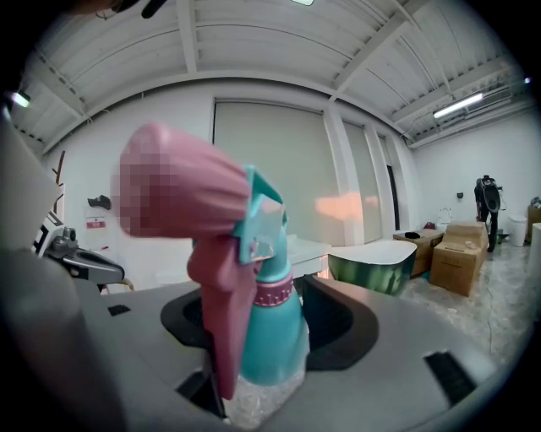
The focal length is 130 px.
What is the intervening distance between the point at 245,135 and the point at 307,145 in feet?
2.687

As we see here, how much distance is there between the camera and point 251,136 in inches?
53.36

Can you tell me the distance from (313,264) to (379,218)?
2117mm

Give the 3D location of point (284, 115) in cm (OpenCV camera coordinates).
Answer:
(18.2, -139.4, 152.2)

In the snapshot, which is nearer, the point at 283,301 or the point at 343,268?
the point at 283,301

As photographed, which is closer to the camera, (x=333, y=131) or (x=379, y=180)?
(x=333, y=131)

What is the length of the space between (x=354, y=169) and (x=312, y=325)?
2.014 metres

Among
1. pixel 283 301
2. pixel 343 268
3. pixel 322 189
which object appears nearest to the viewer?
pixel 283 301

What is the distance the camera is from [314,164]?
5.127 ft

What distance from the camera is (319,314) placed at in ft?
0.249

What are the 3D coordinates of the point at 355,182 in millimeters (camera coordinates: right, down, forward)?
(1156, -435, 1545)

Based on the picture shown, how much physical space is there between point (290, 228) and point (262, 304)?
4.334 ft

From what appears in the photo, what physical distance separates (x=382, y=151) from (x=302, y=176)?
1.960 metres

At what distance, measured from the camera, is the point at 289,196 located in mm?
1412

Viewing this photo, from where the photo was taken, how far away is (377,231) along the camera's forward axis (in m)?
1.875

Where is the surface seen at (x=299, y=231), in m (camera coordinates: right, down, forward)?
(0.319, 0.198, 1.411)

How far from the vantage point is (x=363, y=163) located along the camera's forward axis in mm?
1908

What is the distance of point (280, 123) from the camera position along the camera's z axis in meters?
1.485

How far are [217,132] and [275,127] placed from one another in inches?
28.18

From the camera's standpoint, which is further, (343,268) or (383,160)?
(383,160)

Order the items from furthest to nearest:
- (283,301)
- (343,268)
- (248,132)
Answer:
(248,132) > (343,268) > (283,301)

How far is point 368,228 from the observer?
1.792 metres

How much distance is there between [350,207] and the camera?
4.958ft
